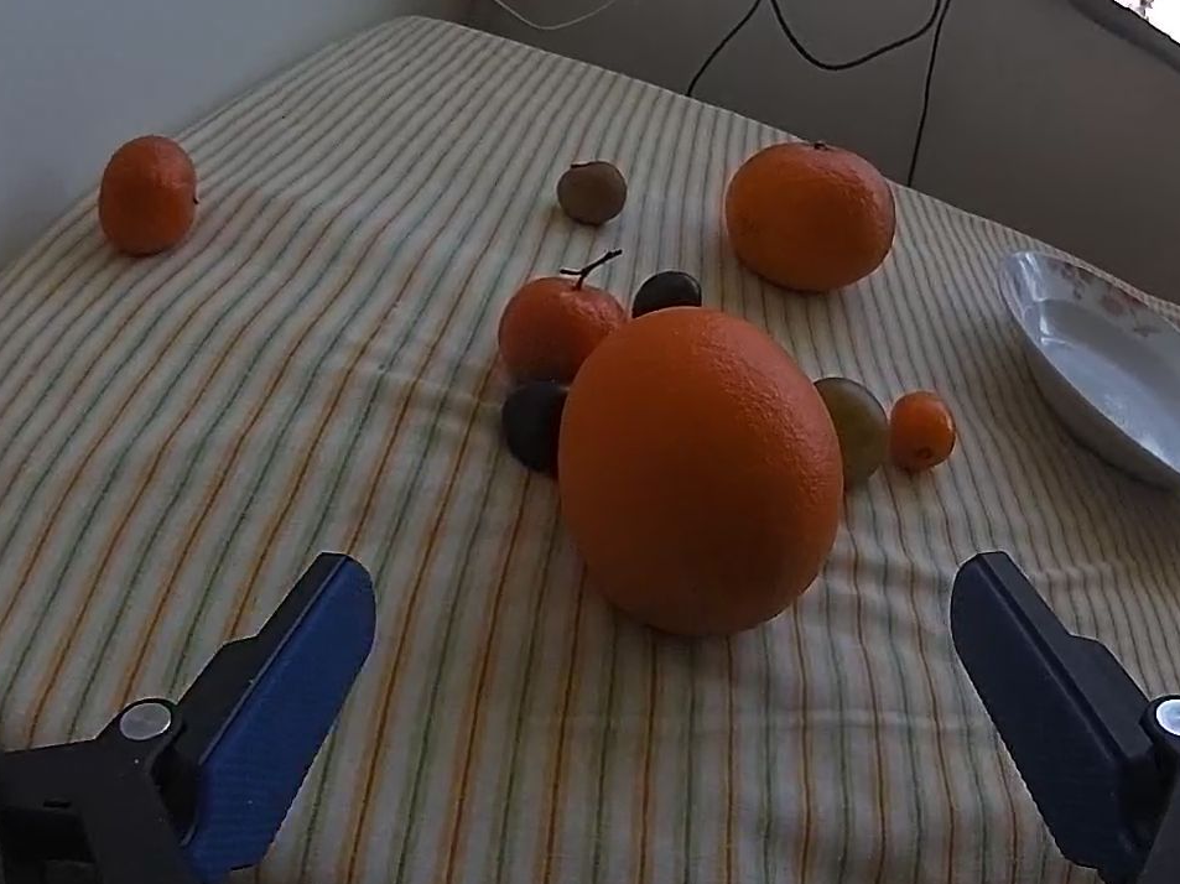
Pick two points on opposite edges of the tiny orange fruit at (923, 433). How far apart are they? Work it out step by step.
Actual span: about 2.7 cm
Edge pixels: (923, 390), (923, 472)
Span in the image = 472 - 390 = 82 px
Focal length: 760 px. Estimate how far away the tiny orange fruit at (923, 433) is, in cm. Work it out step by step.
Depth = focal length * actual span / span in the image = 760 * 2.7 / 82 = 25.0 cm
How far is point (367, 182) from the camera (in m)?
0.279
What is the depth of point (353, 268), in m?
0.235
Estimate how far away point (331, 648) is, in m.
0.090
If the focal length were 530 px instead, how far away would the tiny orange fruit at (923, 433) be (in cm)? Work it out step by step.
Depth = focal length * actual span / span in the image = 530 * 2.7 / 82 = 17.5 cm
